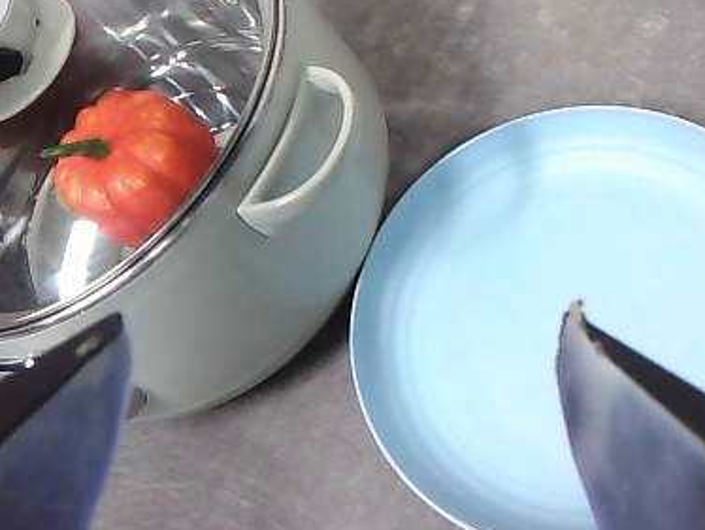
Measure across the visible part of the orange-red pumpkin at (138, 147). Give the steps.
Physical size ≈ 7.1 cm
Endpoints: (86, 217), (174, 102)
Size in the image = √((174 − 86)² + (217 − 102)²) = 145 px
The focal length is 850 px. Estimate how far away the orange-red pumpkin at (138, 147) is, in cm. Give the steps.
Depth = focal length × physical size ÷ size in the image = 850 × 7.1 ÷ 145 = 41.6 cm
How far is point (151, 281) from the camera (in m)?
0.332
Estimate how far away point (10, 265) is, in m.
0.438
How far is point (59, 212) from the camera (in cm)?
47.4
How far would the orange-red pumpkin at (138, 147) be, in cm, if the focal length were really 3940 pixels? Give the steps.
Depth = focal length × physical size ÷ size in the image = 3940 × 7.1 ÷ 145 = 192.9 cm
